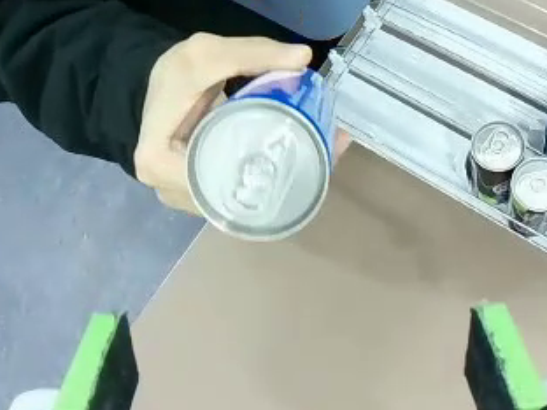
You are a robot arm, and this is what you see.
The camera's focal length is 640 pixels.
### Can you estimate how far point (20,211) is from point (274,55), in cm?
182 cm

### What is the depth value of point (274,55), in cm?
36 cm

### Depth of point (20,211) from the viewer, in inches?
78 in

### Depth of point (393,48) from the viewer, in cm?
75 cm

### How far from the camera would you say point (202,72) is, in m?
0.37 m

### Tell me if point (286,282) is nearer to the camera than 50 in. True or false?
True

